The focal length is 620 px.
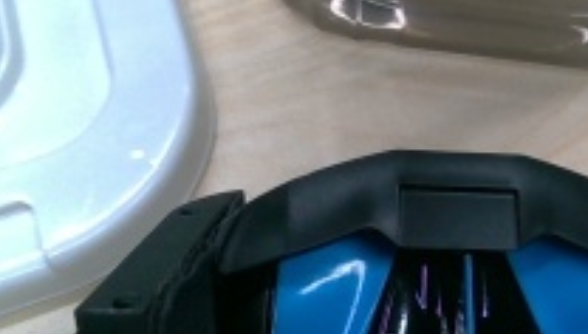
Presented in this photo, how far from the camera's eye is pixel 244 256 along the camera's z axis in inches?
3.11

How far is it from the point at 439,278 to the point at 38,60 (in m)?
0.109

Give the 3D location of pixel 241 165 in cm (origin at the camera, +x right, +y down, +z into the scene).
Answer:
(-1.1, 0.0, 14.2)

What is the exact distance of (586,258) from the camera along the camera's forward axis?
0.239ft

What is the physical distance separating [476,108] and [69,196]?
3.62 inches

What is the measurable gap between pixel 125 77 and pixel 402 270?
0.087 meters

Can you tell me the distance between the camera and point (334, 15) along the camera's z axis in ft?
0.516

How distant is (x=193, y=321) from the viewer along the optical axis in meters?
0.075

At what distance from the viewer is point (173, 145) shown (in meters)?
0.132

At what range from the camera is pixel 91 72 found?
144 mm

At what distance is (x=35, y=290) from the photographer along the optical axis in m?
0.126

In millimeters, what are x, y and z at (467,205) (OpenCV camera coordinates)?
(21, 5, 73)

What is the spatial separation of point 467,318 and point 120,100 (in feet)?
0.303

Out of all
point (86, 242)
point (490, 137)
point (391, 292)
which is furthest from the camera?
point (490, 137)

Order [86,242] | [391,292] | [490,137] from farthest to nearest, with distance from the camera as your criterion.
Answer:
[490,137], [86,242], [391,292]

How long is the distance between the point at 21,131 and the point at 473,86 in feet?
0.334

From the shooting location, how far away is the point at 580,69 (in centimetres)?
15.2

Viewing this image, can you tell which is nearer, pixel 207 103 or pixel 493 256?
pixel 493 256

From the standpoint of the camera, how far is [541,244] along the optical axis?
0.243 feet

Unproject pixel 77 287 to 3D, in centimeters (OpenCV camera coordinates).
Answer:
(-4.2, 2.4, 12.9)

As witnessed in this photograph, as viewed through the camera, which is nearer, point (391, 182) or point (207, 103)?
point (391, 182)

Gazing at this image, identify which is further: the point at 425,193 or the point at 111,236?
the point at 111,236

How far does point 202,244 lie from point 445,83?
9.0cm
